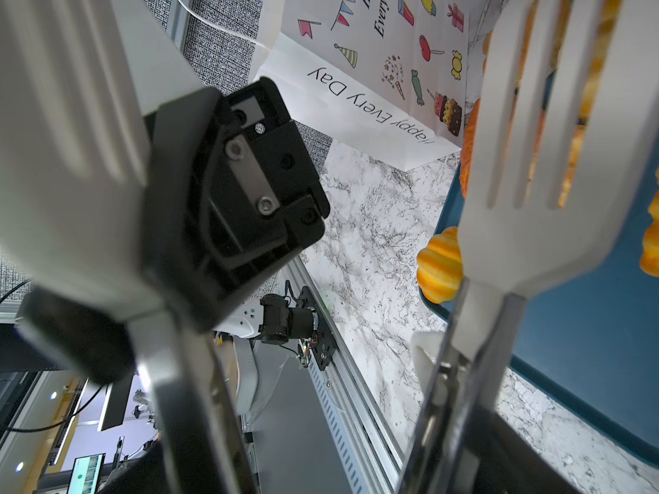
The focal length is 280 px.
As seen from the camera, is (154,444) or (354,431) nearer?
(154,444)

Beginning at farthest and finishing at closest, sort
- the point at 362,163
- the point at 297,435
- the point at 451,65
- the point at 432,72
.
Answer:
1. the point at 297,435
2. the point at 362,163
3. the point at 451,65
4. the point at 432,72

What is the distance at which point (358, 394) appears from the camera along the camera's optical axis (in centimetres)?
47.7

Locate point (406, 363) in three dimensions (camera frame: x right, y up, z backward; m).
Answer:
(0.111, -0.156, -0.398)

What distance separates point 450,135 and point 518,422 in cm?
31.5

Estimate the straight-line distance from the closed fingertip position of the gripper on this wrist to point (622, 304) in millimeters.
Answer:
257

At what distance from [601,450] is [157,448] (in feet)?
1.028

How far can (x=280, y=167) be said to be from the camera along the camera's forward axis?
12.4 centimetres

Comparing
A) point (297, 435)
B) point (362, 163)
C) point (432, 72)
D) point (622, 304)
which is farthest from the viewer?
point (297, 435)

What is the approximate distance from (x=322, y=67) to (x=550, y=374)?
0.345 m

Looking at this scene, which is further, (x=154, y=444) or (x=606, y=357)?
(x=606, y=357)

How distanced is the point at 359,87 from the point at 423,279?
0.222 meters

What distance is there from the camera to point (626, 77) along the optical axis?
4.9 cm

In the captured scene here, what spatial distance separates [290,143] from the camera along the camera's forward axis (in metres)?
0.123

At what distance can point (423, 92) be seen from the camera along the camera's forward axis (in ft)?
1.087

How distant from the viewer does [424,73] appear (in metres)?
0.333

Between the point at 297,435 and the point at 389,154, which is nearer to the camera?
the point at 389,154

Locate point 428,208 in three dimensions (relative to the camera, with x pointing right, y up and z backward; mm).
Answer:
(149, 55, -409)

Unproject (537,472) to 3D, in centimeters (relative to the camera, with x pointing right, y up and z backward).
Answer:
(3.9, -3.9, -5.1)

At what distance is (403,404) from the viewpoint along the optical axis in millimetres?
392

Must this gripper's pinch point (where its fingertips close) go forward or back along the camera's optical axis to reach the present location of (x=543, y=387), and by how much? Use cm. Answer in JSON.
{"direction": "forward", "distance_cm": 14.7}

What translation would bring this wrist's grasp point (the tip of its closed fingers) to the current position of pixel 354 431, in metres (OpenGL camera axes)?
(0.040, -0.239, -0.373)

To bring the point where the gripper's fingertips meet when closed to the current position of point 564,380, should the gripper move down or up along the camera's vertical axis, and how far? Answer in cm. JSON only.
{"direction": "down", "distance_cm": 6.2}

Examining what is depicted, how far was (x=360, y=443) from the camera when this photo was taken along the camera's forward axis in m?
0.453

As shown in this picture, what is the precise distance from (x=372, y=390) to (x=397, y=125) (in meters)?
0.376

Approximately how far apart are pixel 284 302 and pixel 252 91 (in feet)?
1.576

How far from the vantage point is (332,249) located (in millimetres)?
634
